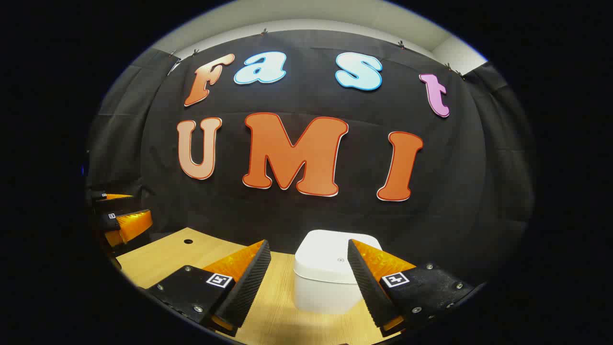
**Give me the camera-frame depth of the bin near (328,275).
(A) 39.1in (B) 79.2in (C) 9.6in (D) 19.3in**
C

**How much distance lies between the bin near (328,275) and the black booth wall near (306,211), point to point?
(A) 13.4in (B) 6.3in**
A

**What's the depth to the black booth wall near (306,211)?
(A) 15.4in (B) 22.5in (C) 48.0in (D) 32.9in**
B

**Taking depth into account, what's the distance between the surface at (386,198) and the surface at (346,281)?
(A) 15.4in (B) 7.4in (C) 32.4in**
A

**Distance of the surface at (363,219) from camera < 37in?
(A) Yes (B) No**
A

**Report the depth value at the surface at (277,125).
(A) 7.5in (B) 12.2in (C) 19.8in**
C

